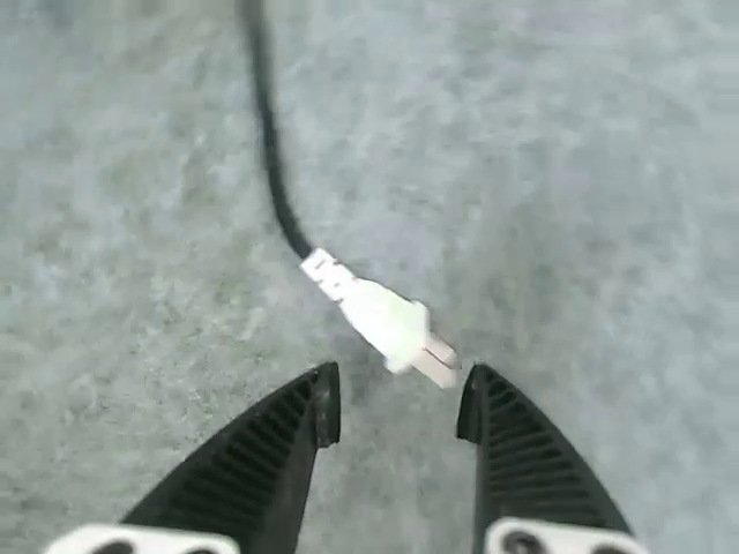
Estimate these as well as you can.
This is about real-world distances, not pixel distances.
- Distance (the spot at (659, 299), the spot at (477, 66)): 113 millimeters
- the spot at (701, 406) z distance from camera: 222 millimeters
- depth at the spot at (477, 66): 145 millimeters
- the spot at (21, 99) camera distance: 118 millimeters
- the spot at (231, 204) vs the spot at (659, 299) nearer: the spot at (231, 204)
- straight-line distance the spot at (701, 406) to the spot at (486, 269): 129 millimeters
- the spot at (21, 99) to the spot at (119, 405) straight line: 83 millimeters
